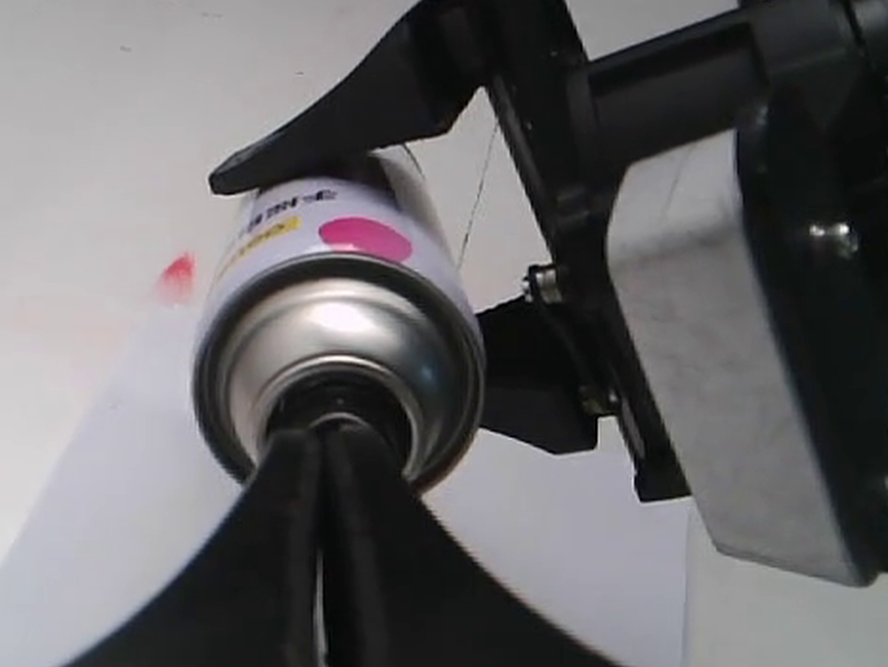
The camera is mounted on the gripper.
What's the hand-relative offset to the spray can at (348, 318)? right: 0 centimeters, up: 1 centimeter and forward: 4 centimeters
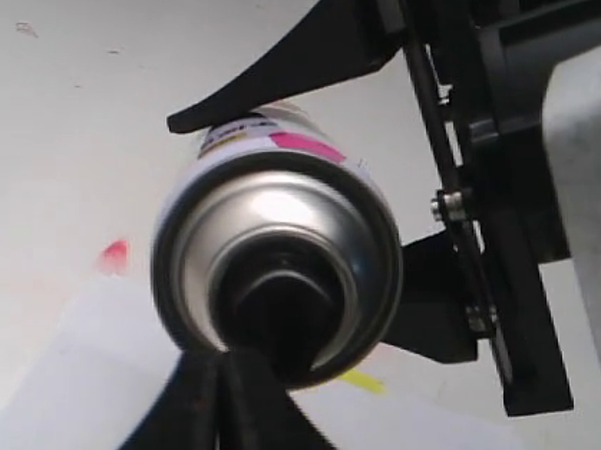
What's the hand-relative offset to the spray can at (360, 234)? right: 3 centimeters, up: 2 centimeters and forward: 5 centimeters
